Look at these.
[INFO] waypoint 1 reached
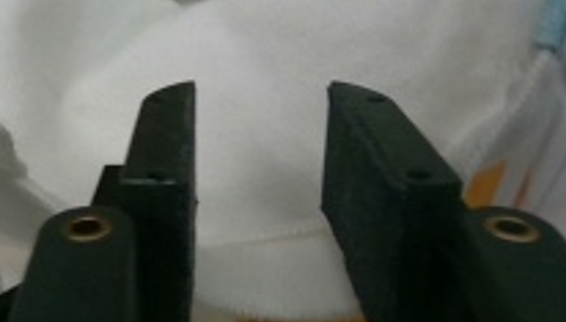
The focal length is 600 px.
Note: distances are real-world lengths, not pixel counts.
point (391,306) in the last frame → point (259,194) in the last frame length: 4.9 centimetres.
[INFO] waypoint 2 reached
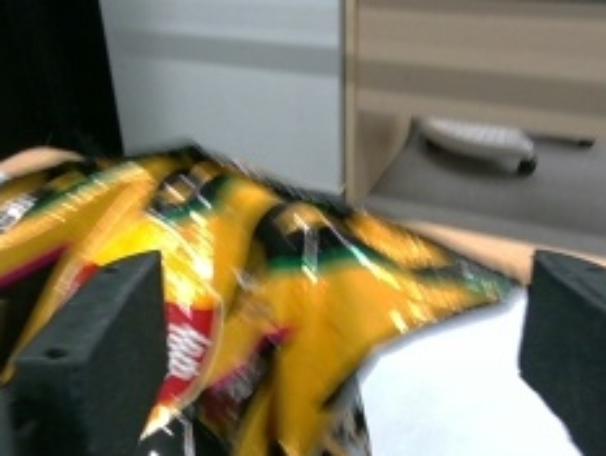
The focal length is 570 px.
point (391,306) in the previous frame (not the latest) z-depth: 8.2 centimetres.
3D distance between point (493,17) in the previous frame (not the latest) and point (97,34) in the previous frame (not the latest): 9.7 centimetres.
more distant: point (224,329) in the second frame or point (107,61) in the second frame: Point (107,61) in the second frame.
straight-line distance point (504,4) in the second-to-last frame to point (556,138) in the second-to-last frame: 4.5 centimetres.
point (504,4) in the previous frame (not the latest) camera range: 13.7 centimetres.
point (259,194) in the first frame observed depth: 12.6 centimetres.
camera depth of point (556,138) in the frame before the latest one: 16.4 centimetres.
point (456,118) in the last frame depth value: 142.8 centimetres.
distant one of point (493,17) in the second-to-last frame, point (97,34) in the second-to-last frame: Point (97,34) in the second-to-last frame.
